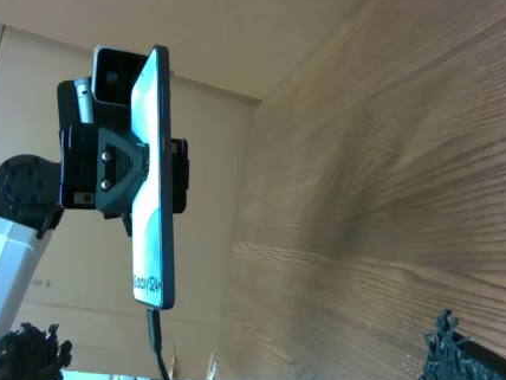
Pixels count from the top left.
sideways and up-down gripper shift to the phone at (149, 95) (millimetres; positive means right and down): -59, -36
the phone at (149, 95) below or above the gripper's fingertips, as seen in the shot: above
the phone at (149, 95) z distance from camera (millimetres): 235
